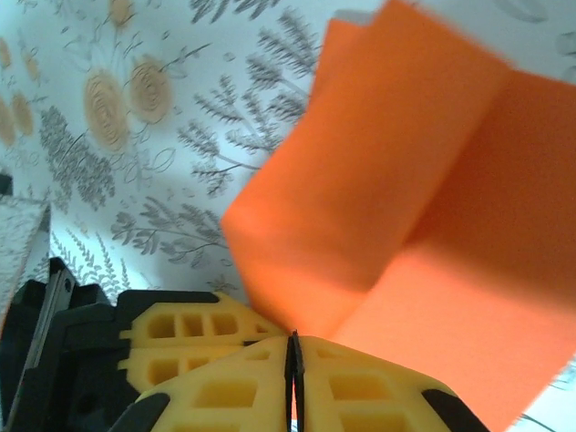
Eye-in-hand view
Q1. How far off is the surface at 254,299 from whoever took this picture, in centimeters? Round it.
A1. Somewhere near 15 cm.

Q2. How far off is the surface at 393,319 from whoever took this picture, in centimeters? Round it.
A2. Somewhere near 12 cm.

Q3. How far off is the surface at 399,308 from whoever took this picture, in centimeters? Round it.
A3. Somewhere near 12 cm.

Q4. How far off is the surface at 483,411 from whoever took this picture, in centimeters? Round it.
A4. Somewhere near 11 cm.

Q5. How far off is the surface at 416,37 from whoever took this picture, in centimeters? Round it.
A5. Somewhere near 9 cm.

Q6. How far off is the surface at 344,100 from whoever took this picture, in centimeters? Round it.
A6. Somewhere near 11 cm.

